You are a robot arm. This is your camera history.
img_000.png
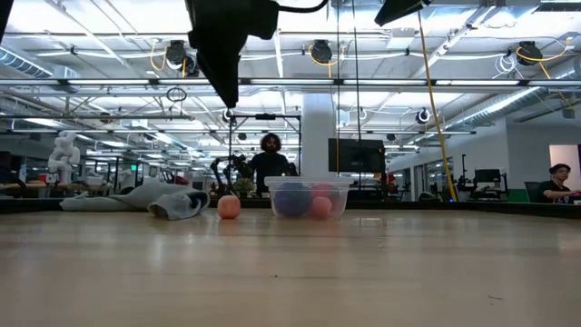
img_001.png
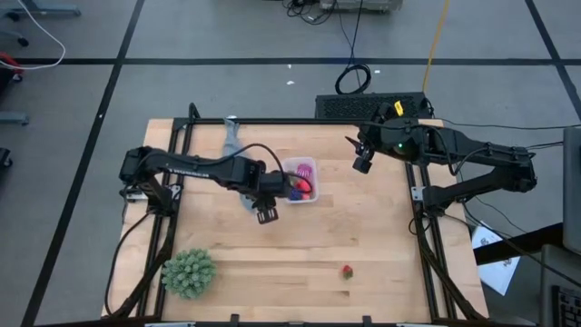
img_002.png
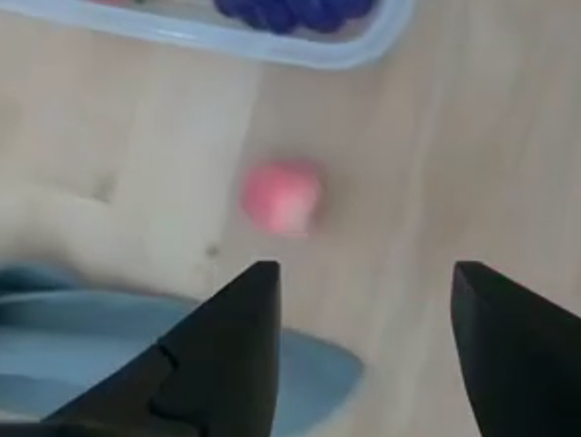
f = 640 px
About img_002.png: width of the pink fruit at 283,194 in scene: 3.3 cm.
